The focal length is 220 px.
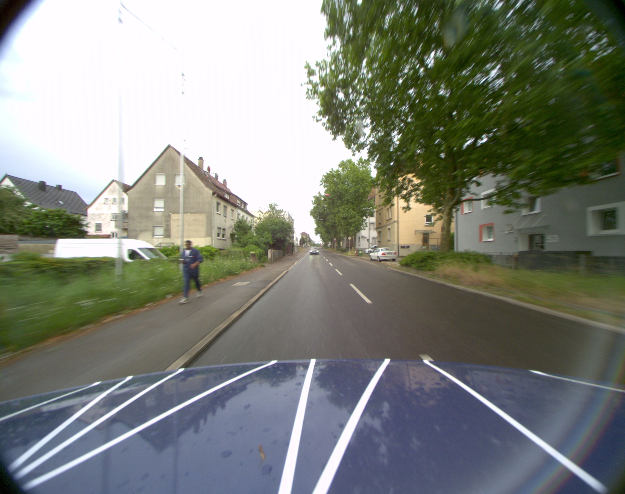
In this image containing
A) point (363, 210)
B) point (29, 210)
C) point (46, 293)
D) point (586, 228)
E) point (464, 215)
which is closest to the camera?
point (46, 293)

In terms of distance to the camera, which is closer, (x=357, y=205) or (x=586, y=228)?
(x=586, y=228)

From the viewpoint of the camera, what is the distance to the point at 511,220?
16.2 meters

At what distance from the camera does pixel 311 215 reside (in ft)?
183

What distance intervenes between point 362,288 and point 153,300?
22.6 feet

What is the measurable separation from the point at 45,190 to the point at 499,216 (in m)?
62.4

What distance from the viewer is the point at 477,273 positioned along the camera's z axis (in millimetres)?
8434

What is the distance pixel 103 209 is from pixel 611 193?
52.4 metres

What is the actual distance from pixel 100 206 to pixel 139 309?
41152 millimetres

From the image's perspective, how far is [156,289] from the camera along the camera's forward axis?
7079 mm

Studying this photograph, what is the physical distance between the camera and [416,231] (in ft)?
104

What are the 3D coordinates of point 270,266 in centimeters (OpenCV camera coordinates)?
(-373, 148, 1876)

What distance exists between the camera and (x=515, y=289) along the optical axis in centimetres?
590

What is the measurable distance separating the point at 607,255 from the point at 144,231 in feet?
114

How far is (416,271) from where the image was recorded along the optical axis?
37.9 feet

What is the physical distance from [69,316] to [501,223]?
77.1 ft

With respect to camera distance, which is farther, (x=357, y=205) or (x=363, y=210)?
(x=363, y=210)

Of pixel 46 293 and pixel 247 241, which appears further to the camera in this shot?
pixel 247 241

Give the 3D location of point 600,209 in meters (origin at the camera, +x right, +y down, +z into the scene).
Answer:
(14.59, -2.05, 11.16)

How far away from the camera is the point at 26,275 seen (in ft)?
20.0

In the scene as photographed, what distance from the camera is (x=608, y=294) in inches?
170

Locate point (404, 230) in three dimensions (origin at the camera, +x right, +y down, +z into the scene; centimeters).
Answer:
(1322, -279, 3184)

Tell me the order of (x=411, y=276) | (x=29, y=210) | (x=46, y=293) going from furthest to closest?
(x=29, y=210), (x=411, y=276), (x=46, y=293)
